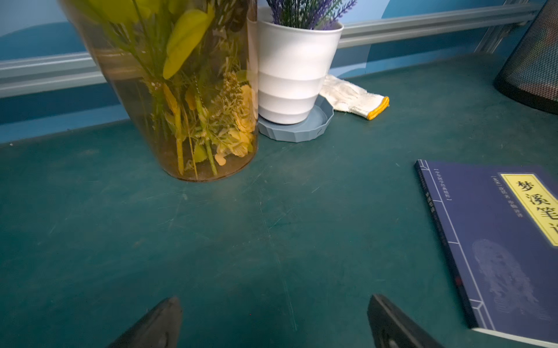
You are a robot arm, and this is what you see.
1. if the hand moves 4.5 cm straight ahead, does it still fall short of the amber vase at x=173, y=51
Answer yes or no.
yes
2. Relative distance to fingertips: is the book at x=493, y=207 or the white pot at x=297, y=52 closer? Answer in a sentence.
The white pot is nearer.
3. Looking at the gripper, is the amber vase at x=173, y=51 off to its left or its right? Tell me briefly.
Hmm, left.
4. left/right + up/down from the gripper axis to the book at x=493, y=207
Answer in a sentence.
The alignment correction needed for the book at x=493, y=207 in the end effector's frame is 23.3 cm to the right and 3.0 cm down.
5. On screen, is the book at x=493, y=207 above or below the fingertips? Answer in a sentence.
In the picture, the book at x=493, y=207 is above the fingertips.
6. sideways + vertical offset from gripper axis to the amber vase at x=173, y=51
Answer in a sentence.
You'd move 7.3 cm to the left and 10.2 cm up.
